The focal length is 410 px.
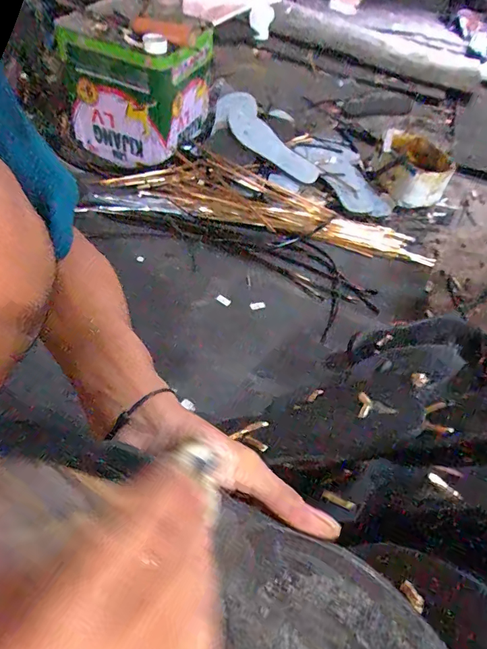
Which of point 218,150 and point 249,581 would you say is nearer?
point 249,581

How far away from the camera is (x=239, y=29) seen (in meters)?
1.61

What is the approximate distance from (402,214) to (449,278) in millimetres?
218

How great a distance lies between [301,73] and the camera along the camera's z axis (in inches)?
57.11

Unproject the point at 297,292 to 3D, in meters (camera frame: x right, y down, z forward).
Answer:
(0.095, -0.057, 0.733)

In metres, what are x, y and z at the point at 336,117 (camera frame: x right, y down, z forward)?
(0.276, -0.613, 1.220)

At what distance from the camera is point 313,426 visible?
540 millimetres

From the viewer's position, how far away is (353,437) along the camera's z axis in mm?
515

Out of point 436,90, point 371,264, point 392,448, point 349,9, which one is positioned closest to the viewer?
point 392,448

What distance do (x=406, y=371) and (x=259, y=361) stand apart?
206 mm

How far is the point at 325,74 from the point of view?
1.42 meters

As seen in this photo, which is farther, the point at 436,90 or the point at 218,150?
the point at 436,90

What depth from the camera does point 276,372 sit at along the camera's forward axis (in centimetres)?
60.7

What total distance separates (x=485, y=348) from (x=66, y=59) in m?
0.91

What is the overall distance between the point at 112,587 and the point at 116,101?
0.91 metres

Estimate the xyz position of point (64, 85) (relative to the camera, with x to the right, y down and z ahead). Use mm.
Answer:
(-372, -496, 857)

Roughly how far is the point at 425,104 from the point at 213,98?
71.2cm

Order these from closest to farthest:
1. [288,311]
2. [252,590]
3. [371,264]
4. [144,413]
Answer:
[252,590] → [144,413] → [288,311] → [371,264]

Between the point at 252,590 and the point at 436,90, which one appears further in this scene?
the point at 436,90

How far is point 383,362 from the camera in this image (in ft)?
1.91

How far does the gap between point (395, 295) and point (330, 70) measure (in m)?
1.04

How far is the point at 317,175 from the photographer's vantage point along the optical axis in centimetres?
94.8

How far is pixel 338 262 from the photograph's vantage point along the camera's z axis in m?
0.79
